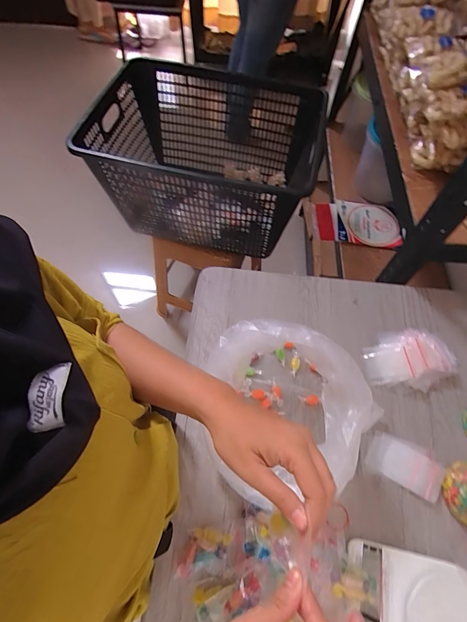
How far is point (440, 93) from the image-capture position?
578 millimetres

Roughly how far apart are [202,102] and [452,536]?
45.92 inches

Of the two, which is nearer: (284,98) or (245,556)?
(245,556)

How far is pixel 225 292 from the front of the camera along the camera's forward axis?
2.042 feet

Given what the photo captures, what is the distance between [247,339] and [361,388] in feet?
0.495

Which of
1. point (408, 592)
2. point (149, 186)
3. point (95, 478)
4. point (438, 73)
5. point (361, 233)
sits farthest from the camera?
point (361, 233)

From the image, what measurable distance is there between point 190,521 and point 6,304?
38.5cm

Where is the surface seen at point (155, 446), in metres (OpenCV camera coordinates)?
(-0.073, 0.126, 0.314)

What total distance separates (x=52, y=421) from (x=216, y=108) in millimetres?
1103

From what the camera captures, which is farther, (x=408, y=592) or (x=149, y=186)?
(x=149, y=186)

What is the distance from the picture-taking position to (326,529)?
0.448 m

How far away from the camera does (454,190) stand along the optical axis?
50.4 centimetres

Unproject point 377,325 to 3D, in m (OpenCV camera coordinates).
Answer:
(0.252, 0.026, 0.591)

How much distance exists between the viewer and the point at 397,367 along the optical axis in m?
0.543

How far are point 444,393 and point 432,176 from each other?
41.5 centimetres

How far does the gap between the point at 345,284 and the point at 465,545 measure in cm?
41.6

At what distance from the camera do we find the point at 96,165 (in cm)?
79.0

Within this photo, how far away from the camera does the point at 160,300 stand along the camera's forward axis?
1.319 meters

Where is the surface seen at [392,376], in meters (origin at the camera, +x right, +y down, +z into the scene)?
(0.255, 0.105, 0.542)

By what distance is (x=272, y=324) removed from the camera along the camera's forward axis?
441mm

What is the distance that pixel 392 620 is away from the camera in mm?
398

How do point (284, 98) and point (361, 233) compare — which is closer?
point (284, 98)

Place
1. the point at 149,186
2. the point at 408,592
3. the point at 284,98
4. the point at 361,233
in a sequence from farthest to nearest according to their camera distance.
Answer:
1. the point at 361,233
2. the point at 284,98
3. the point at 149,186
4. the point at 408,592
